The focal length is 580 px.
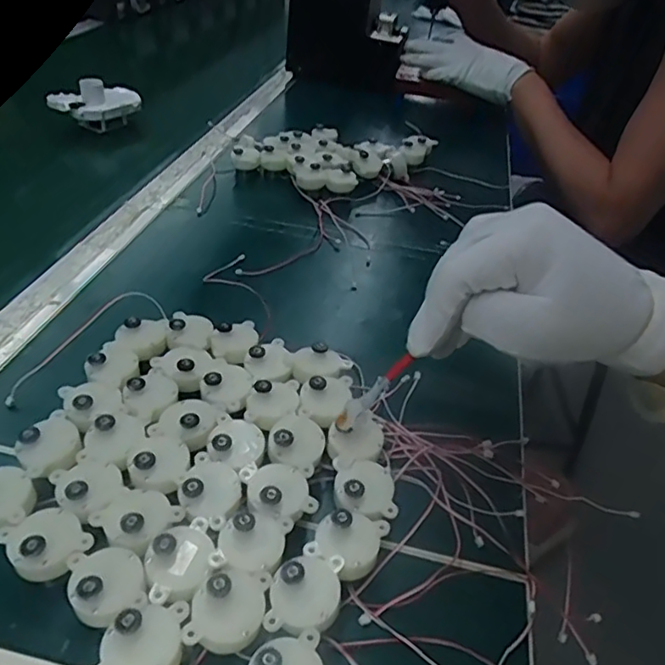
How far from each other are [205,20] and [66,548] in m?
1.45

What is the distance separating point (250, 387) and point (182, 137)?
3.856 feet

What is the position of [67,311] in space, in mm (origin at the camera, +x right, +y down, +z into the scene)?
(-201, -16, 441)

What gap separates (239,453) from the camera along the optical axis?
0.32 meters

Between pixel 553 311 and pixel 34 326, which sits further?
pixel 34 326

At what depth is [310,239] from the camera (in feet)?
1.81

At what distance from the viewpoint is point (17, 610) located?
275mm

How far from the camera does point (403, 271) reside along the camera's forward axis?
0.53 meters

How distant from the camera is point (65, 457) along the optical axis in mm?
312

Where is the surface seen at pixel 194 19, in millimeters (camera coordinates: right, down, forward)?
(-328, -744, 1383)

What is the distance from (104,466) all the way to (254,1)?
5.448 feet

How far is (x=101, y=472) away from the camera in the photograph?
0.31 meters

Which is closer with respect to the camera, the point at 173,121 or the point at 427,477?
the point at 427,477

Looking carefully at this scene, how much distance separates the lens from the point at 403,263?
54.1 cm

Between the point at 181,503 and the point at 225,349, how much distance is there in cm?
11.9

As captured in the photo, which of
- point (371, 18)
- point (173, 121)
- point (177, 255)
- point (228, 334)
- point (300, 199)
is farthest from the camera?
point (173, 121)

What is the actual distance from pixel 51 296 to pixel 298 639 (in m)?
0.33

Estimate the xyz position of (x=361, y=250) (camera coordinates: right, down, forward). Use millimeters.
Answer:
(28, -77, 546)

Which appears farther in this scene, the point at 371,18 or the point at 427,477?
the point at 371,18

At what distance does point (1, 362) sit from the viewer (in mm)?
395

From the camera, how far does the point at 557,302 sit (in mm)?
261

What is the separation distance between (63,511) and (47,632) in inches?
2.12

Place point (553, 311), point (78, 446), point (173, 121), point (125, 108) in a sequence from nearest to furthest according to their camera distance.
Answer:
1. point (553, 311)
2. point (78, 446)
3. point (125, 108)
4. point (173, 121)
